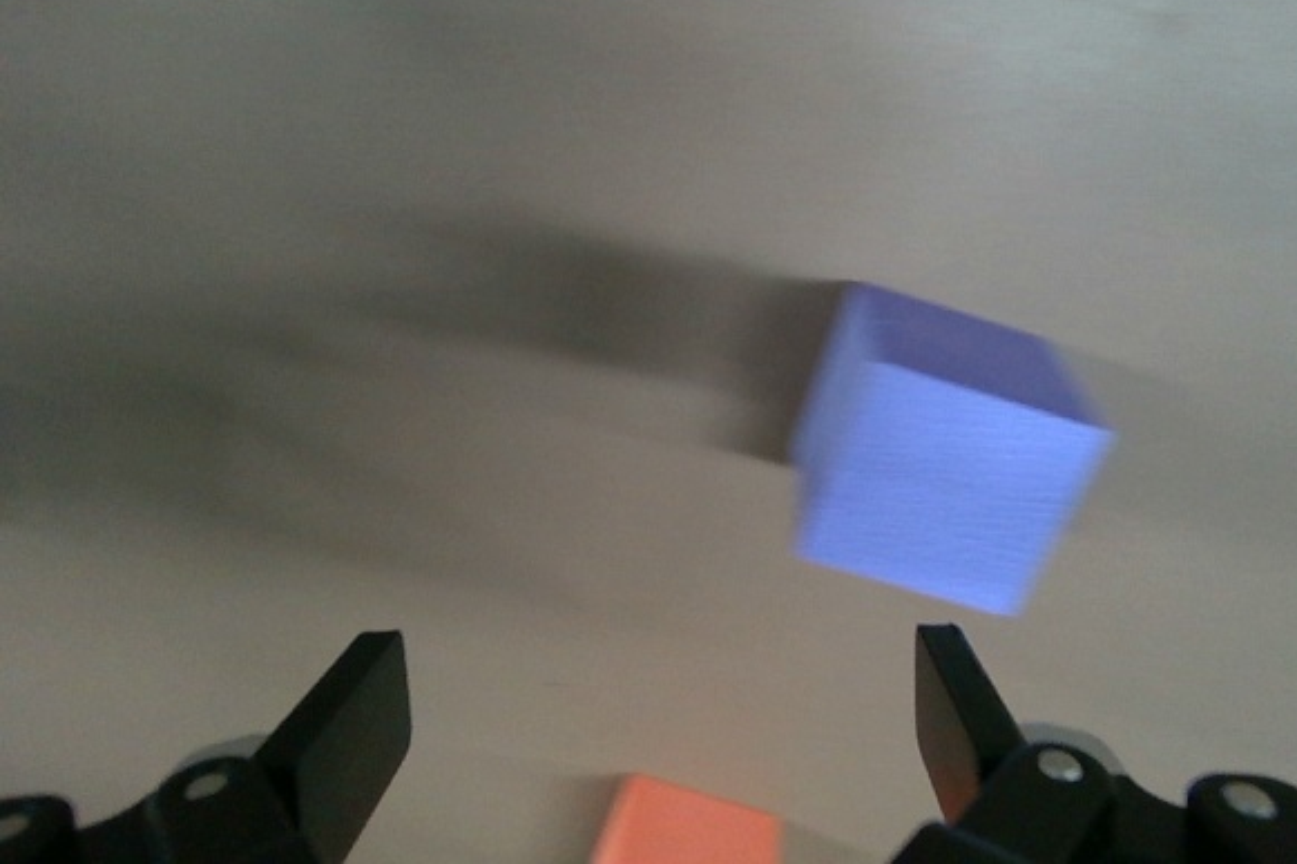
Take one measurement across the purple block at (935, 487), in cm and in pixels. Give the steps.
Real size ≈ 7.9 cm
Edges: (904, 587), (988, 323)
Size in pixels = sqrt((988 - 904)^2 + (587 - 323)^2) = 277 px
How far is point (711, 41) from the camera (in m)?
0.238
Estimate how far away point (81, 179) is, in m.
0.270
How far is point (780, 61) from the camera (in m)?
0.238
